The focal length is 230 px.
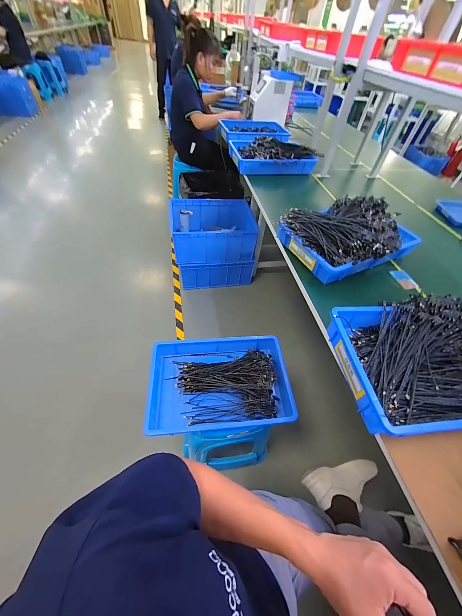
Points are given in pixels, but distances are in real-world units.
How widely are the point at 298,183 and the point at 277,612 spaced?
1.64 meters

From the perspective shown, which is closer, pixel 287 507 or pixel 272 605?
pixel 272 605

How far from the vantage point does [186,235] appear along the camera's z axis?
4.592 ft

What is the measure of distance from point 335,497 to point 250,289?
1361mm

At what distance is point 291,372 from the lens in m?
1.29

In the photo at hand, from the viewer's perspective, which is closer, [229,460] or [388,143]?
[229,460]

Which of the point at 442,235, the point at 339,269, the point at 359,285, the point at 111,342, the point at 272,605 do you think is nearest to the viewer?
the point at 272,605

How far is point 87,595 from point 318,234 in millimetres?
836

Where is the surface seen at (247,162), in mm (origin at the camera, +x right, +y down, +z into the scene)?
(88, -769, 1244)

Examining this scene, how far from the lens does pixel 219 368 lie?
790mm

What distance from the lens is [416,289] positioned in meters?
0.79

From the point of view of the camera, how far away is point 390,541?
73.4 cm

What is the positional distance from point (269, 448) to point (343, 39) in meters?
1.98

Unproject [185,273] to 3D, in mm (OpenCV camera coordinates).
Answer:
(-325, -242, 1656)

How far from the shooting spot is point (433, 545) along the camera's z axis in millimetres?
364

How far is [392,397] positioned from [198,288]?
1.46 meters

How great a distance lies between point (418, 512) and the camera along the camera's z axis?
38.8cm

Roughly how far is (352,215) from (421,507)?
0.80 m

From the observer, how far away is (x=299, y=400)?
3.986ft

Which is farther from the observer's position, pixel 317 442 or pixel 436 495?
pixel 317 442

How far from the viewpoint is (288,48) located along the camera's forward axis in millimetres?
1663

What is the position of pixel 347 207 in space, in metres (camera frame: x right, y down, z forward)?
(0.431, -0.369, 0.862)

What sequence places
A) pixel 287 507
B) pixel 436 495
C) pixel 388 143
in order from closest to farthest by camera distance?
pixel 436 495 < pixel 287 507 < pixel 388 143
